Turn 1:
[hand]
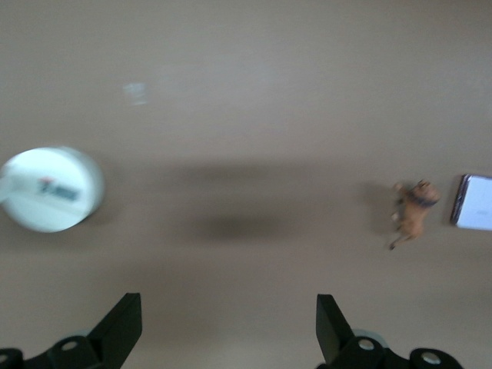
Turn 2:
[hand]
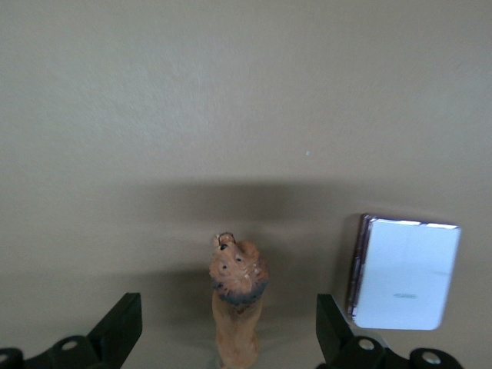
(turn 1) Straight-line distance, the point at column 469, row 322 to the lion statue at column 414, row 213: 0.283 m.
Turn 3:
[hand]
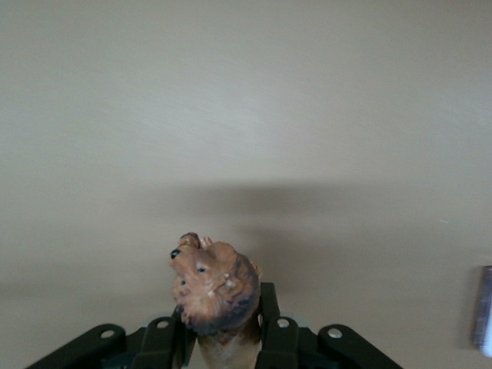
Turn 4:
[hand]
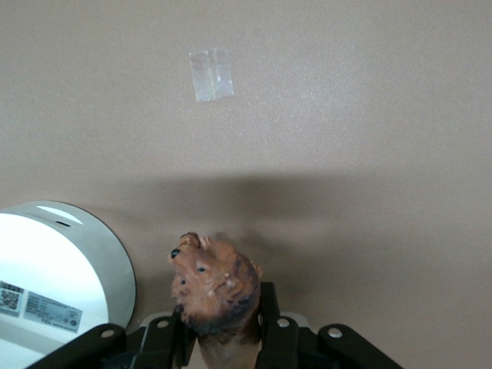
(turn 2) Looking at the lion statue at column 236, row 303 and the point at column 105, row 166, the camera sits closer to the lion statue at column 236, row 303.
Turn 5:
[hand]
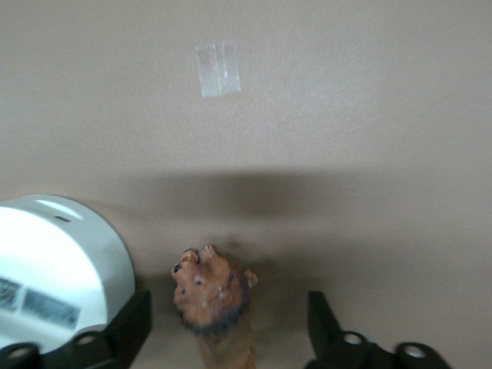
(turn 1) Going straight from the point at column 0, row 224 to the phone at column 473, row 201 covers 0.742 m.
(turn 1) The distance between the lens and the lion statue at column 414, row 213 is 0.446 m.
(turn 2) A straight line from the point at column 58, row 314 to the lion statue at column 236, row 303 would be 0.142 m long.
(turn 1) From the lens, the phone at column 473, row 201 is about 0.477 m away.
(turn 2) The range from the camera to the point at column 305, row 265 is 0.225 m.
